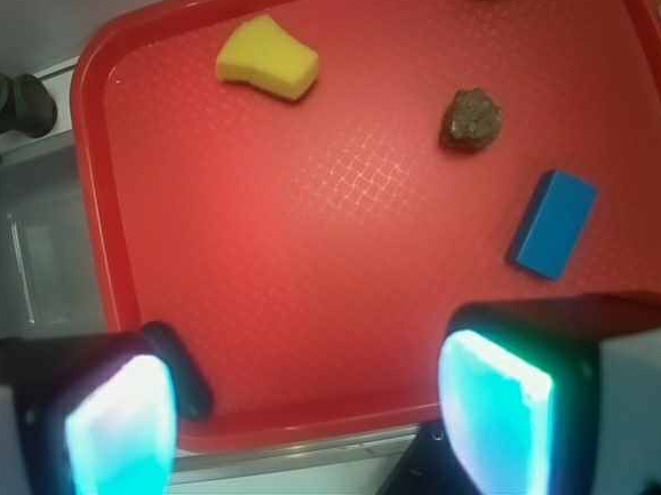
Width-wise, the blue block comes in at 1.3 inches.
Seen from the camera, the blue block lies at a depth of 8.6 inches.
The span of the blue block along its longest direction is 2.5 inches.
